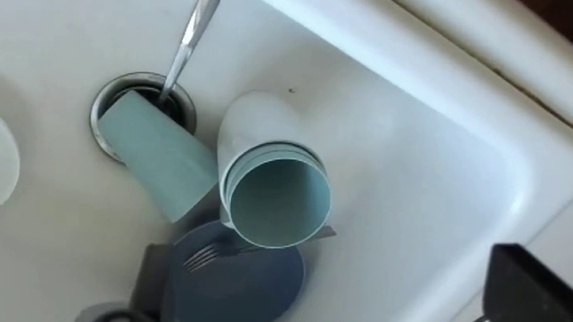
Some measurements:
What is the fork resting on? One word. Plate
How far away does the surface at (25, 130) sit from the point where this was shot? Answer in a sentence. That's 59.2 centimeters.
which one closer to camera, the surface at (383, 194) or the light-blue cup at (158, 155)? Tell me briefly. Looks like the light-blue cup at (158, 155).
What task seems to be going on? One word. Dishwashing
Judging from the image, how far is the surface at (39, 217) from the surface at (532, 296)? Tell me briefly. Best guess: 60.4 centimeters.
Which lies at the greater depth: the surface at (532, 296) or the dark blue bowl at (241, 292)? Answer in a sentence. I'd go with the dark blue bowl at (241, 292).
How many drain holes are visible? There is one drain hole visible.
